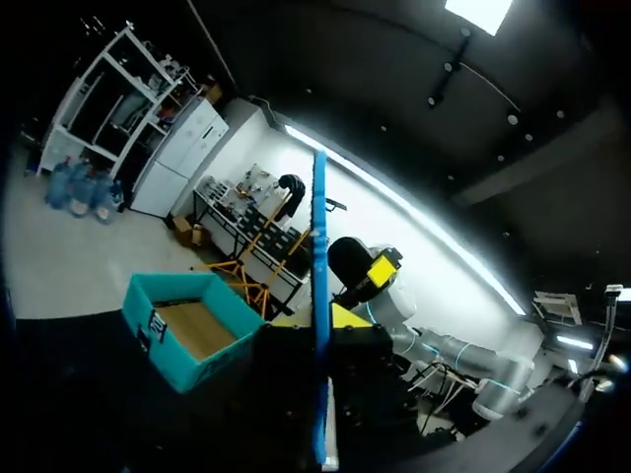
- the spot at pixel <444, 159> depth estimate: 2725 mm
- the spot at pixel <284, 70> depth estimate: 2910 mm
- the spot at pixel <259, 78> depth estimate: 2832 mm
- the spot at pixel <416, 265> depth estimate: 3037 mm
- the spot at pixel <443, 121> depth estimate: 2132 mm
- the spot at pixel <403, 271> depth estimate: 3034 mm
